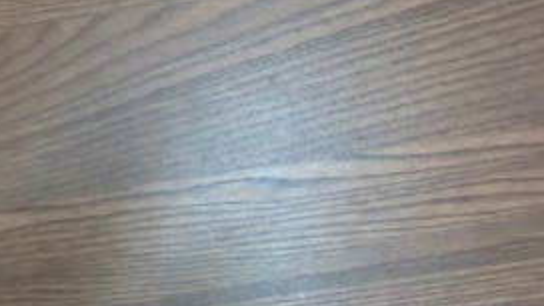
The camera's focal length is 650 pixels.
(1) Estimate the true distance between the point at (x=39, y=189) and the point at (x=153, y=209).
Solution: 7.6 centimeters
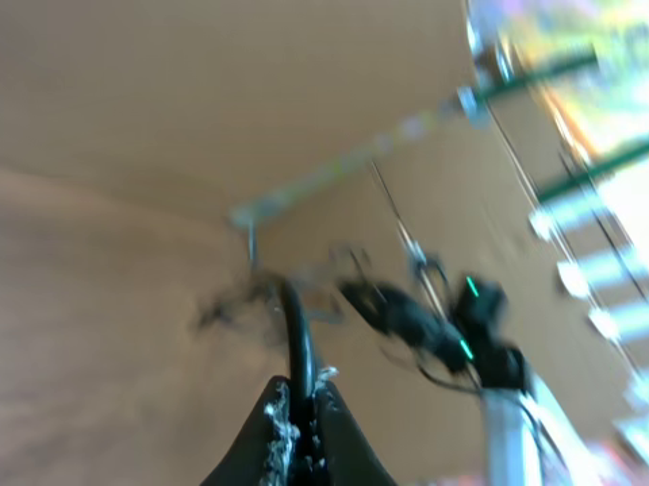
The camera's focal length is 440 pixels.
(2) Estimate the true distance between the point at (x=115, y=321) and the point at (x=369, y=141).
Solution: 75.8 centimeters
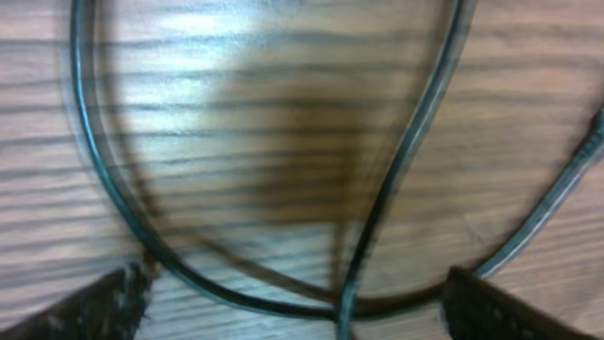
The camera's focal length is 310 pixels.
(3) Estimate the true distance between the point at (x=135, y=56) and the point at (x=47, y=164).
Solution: 4.3 centimeters
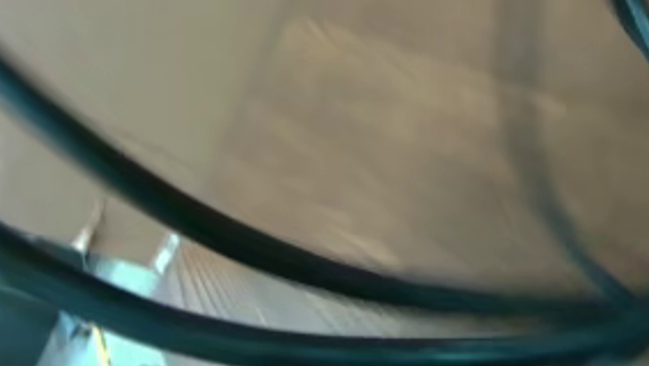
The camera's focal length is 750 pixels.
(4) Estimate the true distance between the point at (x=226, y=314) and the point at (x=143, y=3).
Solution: 38.6 centimeters
